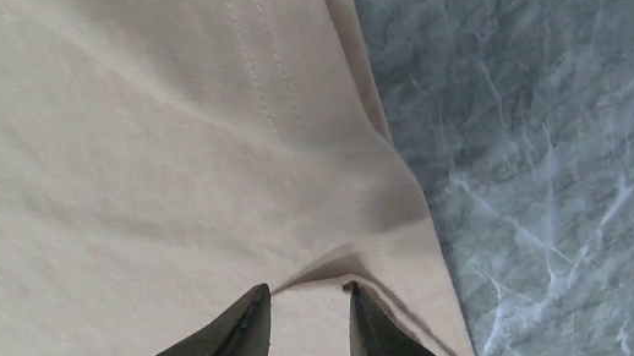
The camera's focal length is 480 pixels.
**On which side, left or right, of the fingers is the tan cloth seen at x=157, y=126?**
left

**The tan cloth: how far in front of the fingers, along the direction the hand points?**
3.2 centimeters

